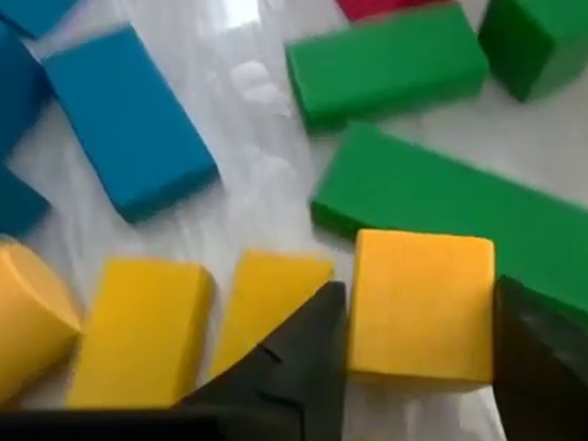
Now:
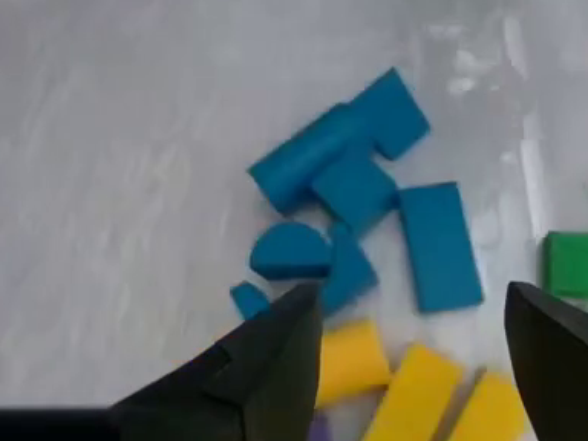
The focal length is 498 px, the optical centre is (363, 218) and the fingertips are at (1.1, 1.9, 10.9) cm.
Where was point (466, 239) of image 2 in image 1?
[164, 91]
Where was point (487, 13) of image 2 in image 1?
out of view
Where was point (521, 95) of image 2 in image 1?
out of view
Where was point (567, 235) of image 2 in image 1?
[305, 41]
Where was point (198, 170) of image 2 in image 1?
out of view
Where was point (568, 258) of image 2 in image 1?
[316, 66]
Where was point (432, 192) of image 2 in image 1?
[98, 49]
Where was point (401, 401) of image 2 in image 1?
[114, 339]
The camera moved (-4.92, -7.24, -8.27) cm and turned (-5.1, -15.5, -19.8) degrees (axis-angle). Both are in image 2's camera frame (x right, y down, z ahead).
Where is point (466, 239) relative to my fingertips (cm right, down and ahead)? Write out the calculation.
Match in image 1: (164, 91)
Lens distortion: small
Corrected for the turn = (164, 91) rotated by (5.1, 15.5, 19.8) degrees = (362, 15)
Shift in y = 15 − 239 = -224 px
Pixels from centre = 15 − 218 = -203 px
Depth = (focal length × move down − pixels from centre × move ahead) / shift = (498 × (-7.24) − (-203) × (-8.27)) / (-224) = (-3605.52 − 1678.81) / (-224) = -5284.33 / (-224) = 23.6 cm
Right of the camera = (x − centre x) × depth / focal length = (466 − 363) × 23.6 / 498 = 4.9 cm
Down from the camera = (y − centre y) × depth / focal length = (239 − 218) × 23.6 / 498 = 1.0 cm
Offset = (right, down, depth) − fingertips = (4.9, 1.0, 23.6) − (1.1, 1.9, 10.9) = (3.8, -0.9, 12.7) cm
Would the fingertips close on that exact spot? no
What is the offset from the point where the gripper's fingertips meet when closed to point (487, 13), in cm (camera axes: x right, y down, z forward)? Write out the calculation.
Match in image 1: out of view, so can't triangulate
Depth ≈ 29.0 cm
Right of the camera = (x − centre x) × depth / focal length = (487 − 363) × 29.0 / 498 = 7.2 cm
Down from the camera = (y − centre y) × depth / focal length = (13 − 218) × 29.0 / 498 = -11.9 cm
Offset = (right, down, depth) − fingertips = (7.2, -11.9, 29.0) − (1.1, 1.9, 10.9) = (6.1, -13.8, 18.1) cm
Would the fingertips close on that exact spot? no
